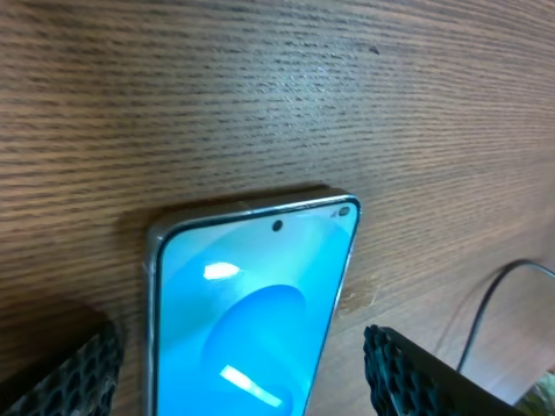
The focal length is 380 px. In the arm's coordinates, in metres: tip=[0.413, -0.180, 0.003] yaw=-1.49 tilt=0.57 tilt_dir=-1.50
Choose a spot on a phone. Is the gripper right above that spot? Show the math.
Phone: at (249, 257)
Going straight down, the gripper lands at: (219, 315)
Offset right in the image ≈ 0.009 m
Offset up in the image ≈ 0.015 m
Image right, in the arm's axes = (cos(yaw), sin(yaw)) = (cos(-1.49), sin(-1.49)) = (0.081, -0.997)
Image up, in the arm's axes = (-sin(yaw), cos(yaw)) = (0.997, 0.081)
Move = offset right × image right + offset up × image up = 0.009 × (0.081, -0.997) + 0.015 × (0.997, 0.081) = (0.016, -0.008) m
Target = tip + move = (0.413, -0.180) + (0.016, -0.008) = (0.429, -0.188) m
Length of the move = √(0.016² + (-0.008)²) = 0.018 m
Lined up (within 0.02 m)? 0.018 < 0.02, so yes
